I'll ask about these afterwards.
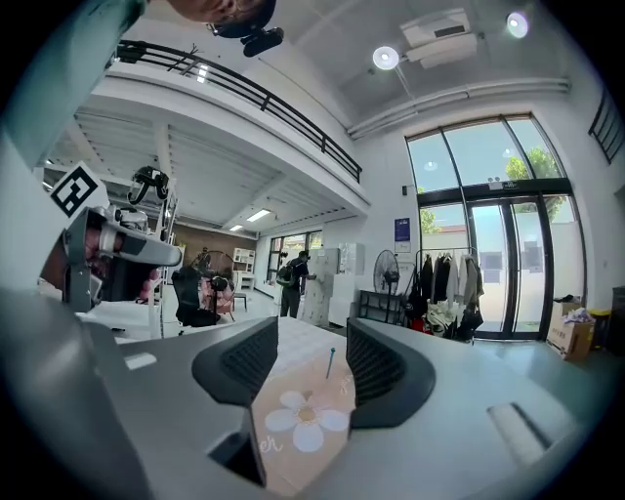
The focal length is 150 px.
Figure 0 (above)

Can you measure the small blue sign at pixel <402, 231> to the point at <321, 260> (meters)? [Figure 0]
1.82
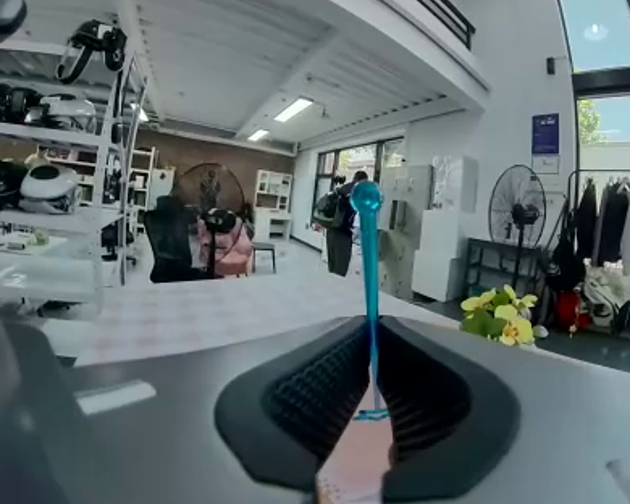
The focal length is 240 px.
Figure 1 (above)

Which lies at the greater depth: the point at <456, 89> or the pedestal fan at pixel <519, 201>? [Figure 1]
point at <456, 89>
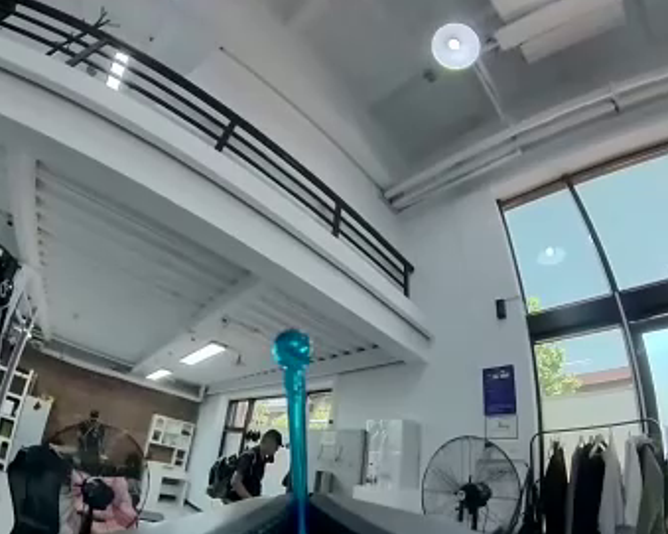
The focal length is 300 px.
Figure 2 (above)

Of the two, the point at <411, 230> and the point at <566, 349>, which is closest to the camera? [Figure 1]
point at <566, 349>
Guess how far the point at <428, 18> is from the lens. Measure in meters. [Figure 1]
1.32
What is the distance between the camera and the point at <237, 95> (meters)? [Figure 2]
2.93
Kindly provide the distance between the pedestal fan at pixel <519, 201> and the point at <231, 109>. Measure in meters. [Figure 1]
5.03
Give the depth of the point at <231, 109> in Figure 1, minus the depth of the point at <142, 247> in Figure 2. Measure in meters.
2.05
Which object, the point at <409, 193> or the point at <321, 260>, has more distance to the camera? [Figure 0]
point at <321, 260>
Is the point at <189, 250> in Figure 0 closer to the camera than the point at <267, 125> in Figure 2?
no
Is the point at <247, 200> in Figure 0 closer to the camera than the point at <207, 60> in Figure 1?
no
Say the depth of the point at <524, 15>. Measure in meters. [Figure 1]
1.28
